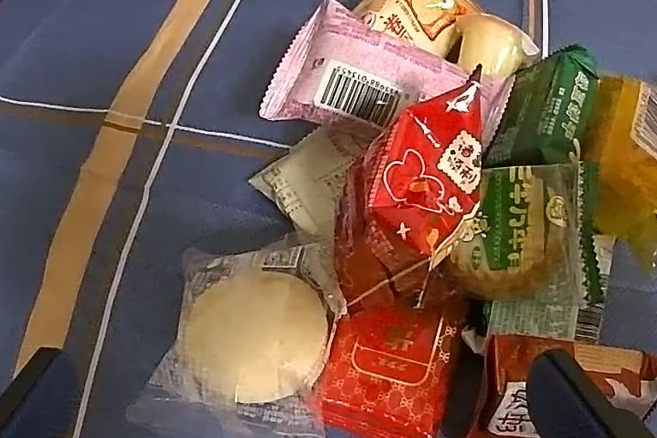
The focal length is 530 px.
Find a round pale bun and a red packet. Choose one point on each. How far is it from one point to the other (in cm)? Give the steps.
Round pale bun: at (253, 341), depth ≈ 18.7 cm
Red packet: at (410, 195), depth ≈ 17.1 cm
Difference in the image plane ≈ 7.5 cm
Depth difference = 18.7 - 17.1 = 1.6 cm
Distance = sqrt(difference in the image plane^2 + depth difference^2) = sqrt(7.5^2 + 1.6^2) = 7.7 cm
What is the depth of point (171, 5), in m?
0.339
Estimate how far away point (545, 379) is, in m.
0.094
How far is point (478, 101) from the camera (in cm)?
17.7
